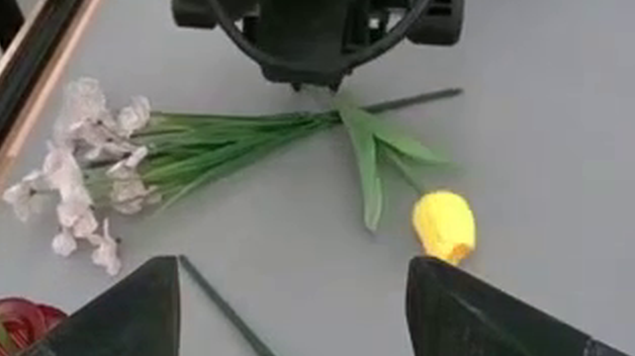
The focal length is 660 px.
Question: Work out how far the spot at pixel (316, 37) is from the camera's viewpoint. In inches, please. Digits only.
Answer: 14.0

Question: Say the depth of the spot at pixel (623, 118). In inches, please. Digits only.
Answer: 18.4

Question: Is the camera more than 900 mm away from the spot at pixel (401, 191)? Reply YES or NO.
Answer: NO

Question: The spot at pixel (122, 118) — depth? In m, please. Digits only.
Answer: 0.423

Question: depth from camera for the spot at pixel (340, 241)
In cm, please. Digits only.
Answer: 40.9

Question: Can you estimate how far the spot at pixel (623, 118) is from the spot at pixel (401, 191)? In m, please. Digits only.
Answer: 0.162

